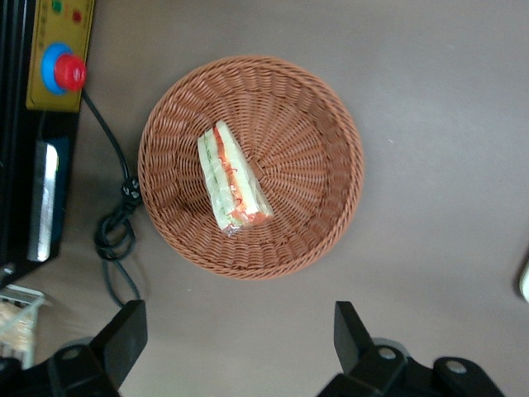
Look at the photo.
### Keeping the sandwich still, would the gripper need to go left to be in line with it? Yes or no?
Yes

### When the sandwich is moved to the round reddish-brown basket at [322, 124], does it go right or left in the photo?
right

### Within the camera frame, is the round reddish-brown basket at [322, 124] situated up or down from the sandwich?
up

